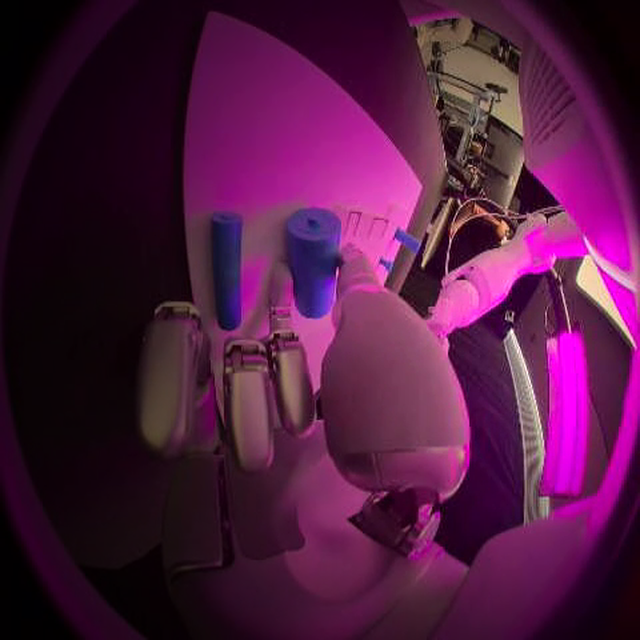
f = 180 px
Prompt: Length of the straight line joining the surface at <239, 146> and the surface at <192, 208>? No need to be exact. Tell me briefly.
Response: Close to 3 centimetres.

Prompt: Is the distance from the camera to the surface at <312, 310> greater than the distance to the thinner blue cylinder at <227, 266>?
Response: Yes.

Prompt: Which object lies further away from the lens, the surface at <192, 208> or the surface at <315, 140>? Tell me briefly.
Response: Probably the surface at <315, 140>.

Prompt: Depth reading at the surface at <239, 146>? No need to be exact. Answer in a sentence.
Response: That's 6 centimetres.

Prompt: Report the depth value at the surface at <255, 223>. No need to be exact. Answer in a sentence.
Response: The surface at <255, 223> sits about 9 centimetres away.

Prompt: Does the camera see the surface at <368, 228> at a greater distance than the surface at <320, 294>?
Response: Yes.

